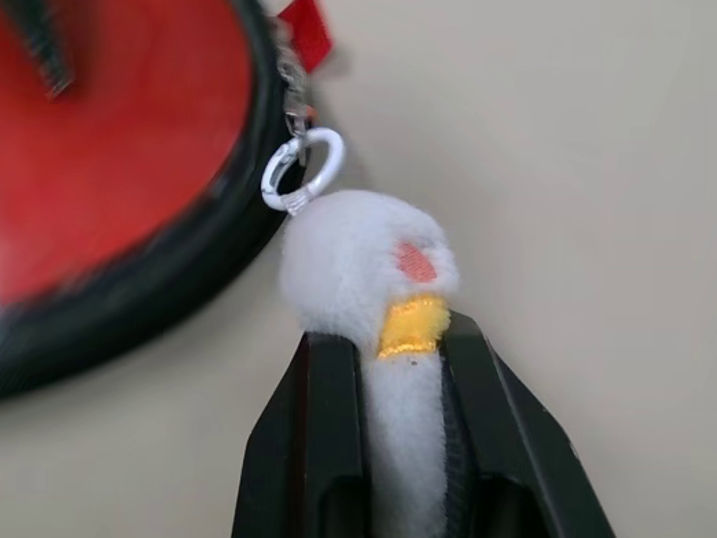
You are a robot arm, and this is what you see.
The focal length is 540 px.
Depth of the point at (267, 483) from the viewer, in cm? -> 6.0 centimetres.
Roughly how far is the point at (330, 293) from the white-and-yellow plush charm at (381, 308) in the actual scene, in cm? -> 0.8 centimetres.
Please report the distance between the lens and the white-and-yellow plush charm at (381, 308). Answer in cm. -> 7.6 centimetres.
